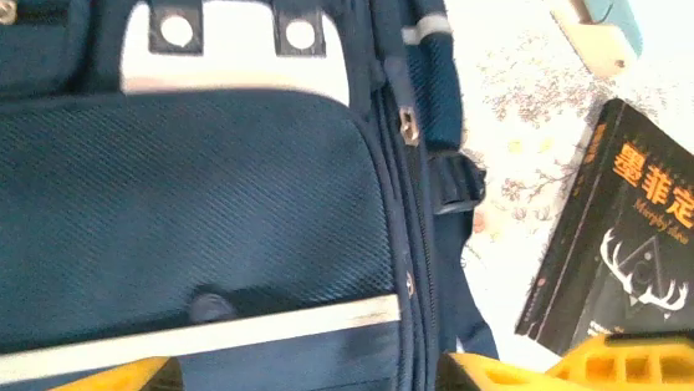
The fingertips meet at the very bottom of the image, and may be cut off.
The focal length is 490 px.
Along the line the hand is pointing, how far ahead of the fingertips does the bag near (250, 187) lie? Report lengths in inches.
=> That'd be 4.2 inches.
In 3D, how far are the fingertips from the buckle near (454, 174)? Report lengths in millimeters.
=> The fingertips are 187 millimeters from the buckle near (454, 174).
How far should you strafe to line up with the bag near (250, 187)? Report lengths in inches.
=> 0.9 inches to the left, more or less.
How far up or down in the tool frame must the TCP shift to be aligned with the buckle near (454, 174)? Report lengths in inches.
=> For the arm to point straight at the buckle near (454, 174), its up/down shift in gripper coordinates is 1.1 inches down.
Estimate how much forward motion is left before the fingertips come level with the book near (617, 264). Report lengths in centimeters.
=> I'd say 22.9 centimeters.
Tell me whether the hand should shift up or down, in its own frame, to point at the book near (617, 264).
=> In the gripper's frame, the vertical direction toward the book near (617, 264) is down.
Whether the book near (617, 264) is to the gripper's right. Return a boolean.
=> True
